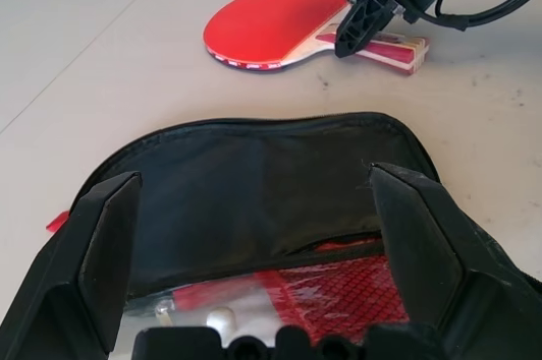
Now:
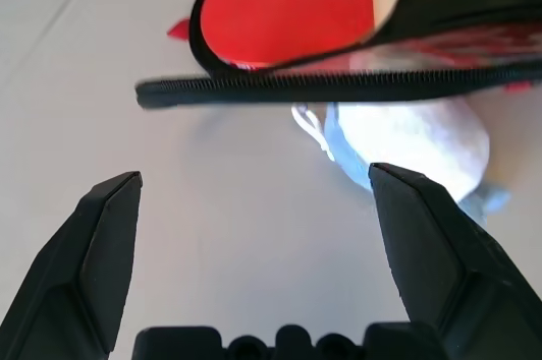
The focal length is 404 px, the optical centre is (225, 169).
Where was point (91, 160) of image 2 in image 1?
out of view
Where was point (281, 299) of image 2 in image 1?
out of view
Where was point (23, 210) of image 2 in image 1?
out of view
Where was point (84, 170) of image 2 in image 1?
out of view
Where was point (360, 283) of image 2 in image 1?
out of view
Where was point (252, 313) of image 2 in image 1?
out of view
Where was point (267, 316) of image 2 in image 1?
out of view
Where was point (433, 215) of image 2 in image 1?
on the gripper
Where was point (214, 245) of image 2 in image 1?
out of view
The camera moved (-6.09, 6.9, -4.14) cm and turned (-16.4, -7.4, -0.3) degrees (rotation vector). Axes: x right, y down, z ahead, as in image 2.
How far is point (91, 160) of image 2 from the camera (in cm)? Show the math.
Same point in image 1: out of view, so can't triangulate
Depth ≈ 34.9 cm
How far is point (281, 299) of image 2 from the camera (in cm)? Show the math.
Same point in image 1: out of view, so can't triangulate
Depth ≈ 24.4 cm
